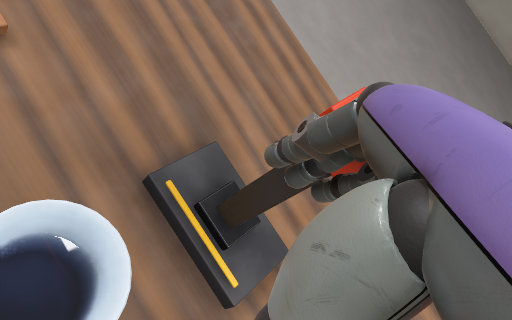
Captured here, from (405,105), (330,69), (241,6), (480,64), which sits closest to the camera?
(405,105)

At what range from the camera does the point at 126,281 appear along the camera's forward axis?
0.231 meters

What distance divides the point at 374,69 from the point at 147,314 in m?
2.511

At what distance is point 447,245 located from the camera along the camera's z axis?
6.7cm

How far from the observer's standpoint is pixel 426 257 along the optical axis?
0.072m

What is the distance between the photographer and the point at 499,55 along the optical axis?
4.556 metres

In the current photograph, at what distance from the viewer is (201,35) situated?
0.494m

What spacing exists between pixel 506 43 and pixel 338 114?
552.1 cm

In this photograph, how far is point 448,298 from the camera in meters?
0.065

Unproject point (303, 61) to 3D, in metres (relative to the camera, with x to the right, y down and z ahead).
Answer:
(0.073, -0.151, 0.603)

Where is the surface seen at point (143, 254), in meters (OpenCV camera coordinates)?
(-0.096, 0.081, 0.335)

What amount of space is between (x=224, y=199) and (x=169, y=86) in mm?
146

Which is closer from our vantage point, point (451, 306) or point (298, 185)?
point (451, 306)

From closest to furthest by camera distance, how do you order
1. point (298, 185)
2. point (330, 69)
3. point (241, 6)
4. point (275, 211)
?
point (298, 185) → point (275, 211) → point (241, 6) → point (330, 69)

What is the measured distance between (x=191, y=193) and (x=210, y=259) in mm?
63

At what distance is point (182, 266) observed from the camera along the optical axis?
0.351 metres

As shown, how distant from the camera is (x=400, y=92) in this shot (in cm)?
11.0

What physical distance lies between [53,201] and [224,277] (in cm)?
17.3

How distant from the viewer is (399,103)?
4.10 inches

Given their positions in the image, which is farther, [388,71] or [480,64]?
[480,64]

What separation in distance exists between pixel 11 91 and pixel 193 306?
0.238m

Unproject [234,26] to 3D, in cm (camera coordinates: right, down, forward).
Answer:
(-3.0, -18.3, 54.0)
